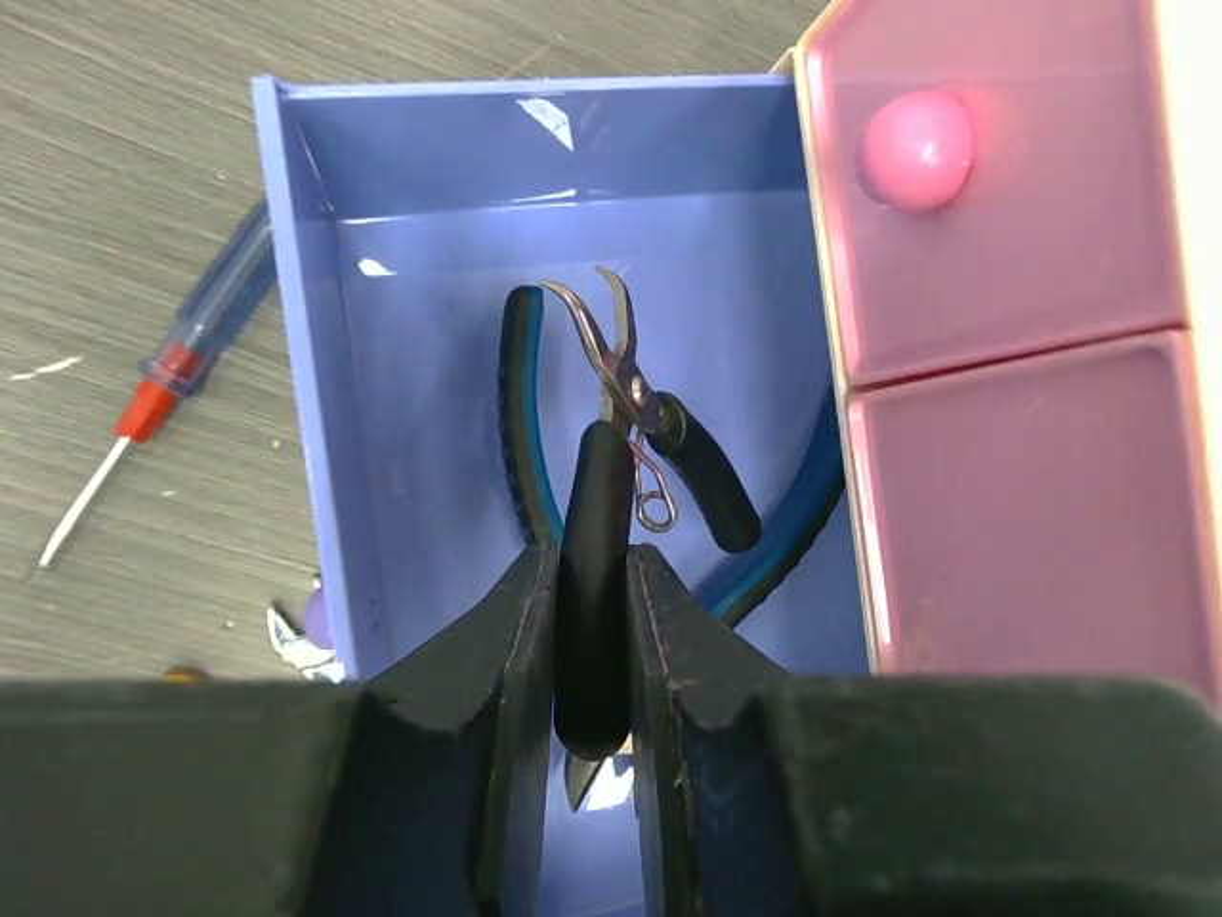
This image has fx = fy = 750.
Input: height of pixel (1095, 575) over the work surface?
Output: 8.7 in
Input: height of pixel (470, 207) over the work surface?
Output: 3.5 in
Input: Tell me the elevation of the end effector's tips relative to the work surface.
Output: 6.4 in
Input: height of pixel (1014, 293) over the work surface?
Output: 8.3 in
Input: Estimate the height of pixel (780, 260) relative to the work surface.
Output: 3.4 in
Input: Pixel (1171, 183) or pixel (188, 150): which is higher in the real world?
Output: pixel (1171, 183)
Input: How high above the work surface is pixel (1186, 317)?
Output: 9.4 in
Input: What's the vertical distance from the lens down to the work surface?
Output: 12.2 in
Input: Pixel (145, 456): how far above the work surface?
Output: 0.0 in
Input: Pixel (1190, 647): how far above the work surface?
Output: 9.2 in
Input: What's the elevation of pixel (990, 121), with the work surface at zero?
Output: 8.3 in
